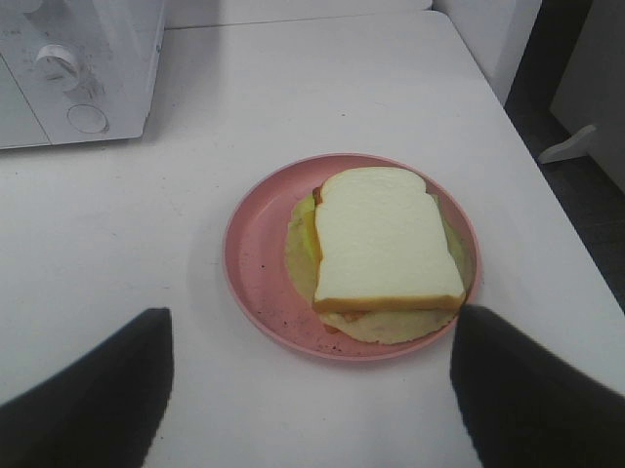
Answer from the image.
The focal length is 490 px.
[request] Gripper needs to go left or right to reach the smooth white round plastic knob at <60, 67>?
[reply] Left
